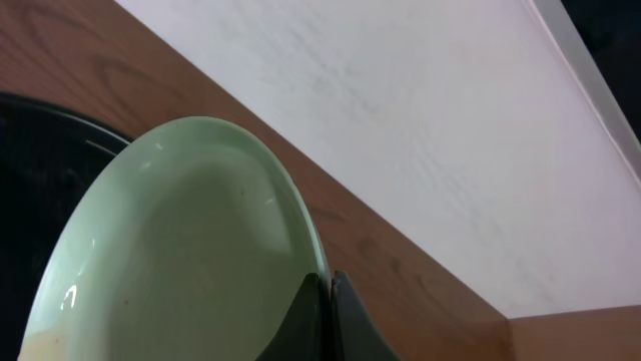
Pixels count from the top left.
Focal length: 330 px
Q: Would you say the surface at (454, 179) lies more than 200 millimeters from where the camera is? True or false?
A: true
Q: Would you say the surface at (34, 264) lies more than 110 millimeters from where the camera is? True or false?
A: true
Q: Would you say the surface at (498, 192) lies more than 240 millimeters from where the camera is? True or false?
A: true
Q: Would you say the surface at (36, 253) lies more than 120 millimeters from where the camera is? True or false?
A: true
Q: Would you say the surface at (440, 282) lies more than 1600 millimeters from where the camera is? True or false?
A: false
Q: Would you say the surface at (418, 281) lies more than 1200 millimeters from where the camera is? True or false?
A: false
